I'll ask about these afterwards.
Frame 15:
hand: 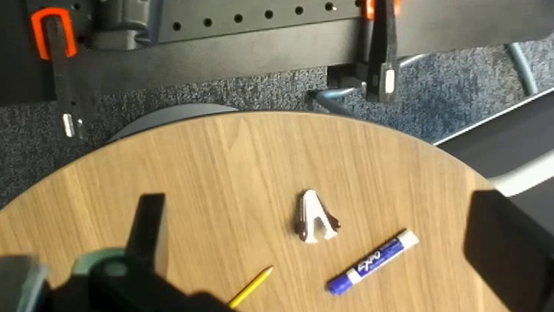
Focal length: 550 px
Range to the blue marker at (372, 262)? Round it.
About 28 inches.

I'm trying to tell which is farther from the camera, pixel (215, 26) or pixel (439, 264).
Pixel (439, 264).

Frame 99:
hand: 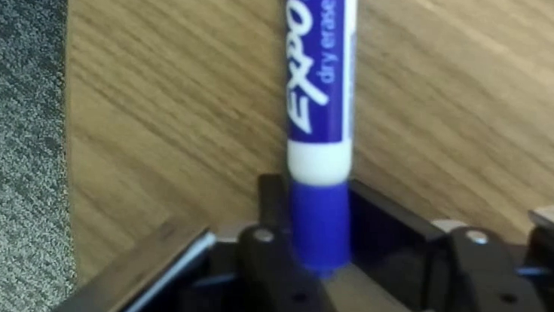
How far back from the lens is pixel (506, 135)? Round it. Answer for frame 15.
About 39 inches.

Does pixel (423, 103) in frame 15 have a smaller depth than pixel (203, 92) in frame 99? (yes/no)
No.

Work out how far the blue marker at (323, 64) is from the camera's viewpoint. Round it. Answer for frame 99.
About 6 inches.

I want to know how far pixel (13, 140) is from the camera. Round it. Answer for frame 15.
About 50 inches.

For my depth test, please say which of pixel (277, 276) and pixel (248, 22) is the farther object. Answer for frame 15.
Pixel (277, 276).

